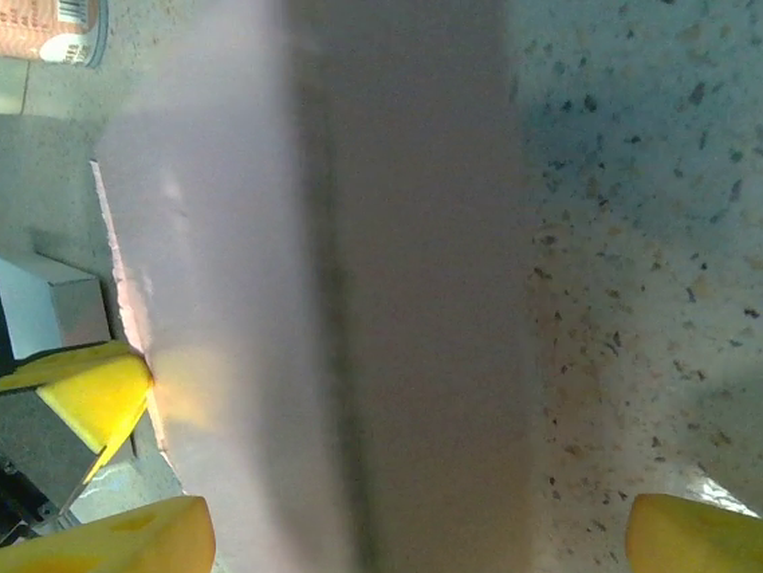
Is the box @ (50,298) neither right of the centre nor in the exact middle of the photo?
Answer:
Yes.
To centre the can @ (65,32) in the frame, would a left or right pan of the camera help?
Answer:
Left.
